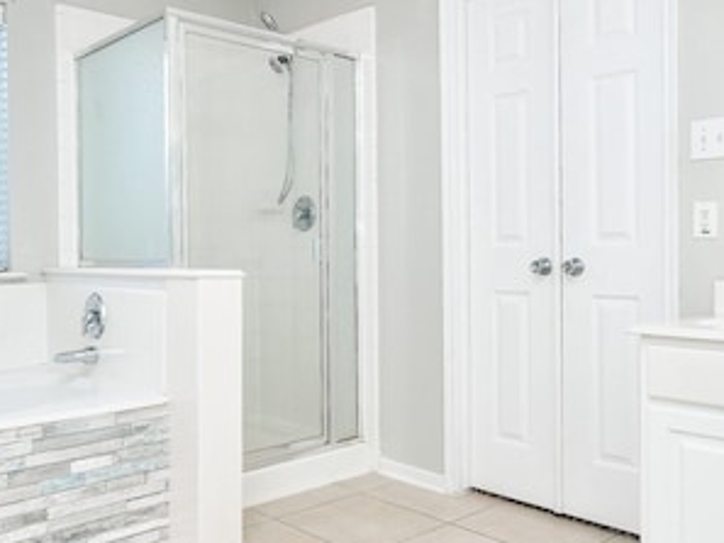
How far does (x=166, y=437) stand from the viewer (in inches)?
91.4

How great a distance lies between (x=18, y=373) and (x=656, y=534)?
230 cm

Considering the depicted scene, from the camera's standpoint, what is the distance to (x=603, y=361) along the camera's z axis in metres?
2.59

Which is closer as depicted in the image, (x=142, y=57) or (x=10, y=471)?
(x=10, y=471)

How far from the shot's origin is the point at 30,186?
2.97 metres

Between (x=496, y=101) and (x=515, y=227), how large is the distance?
495 mm

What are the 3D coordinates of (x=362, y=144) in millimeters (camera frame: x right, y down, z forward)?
(-9, -564, 3221)

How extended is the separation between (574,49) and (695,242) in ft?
2.63

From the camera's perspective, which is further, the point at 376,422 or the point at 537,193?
the point at 376,422

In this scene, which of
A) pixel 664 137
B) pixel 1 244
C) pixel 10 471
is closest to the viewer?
pixel 10 471

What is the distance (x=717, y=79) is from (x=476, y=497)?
1728 millimetres

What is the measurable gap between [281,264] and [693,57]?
65.2 inches

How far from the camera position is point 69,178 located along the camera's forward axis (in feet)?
10.1

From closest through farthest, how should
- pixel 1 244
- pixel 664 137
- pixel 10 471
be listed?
pixel 10 471 < pixel 664 137 < pixel 1 244

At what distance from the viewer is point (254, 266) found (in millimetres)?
2916

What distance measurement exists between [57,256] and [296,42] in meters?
1.35

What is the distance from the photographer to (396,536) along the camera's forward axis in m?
2.54

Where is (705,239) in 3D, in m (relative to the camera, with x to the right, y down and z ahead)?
(1.02, -0.10, 2.26)

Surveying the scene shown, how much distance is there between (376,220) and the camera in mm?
3221

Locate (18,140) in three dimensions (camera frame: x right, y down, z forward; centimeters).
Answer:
(-143, -55, 293)

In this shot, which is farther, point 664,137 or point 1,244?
point 1,244

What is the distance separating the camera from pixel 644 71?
2.42m

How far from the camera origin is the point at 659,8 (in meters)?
2.37
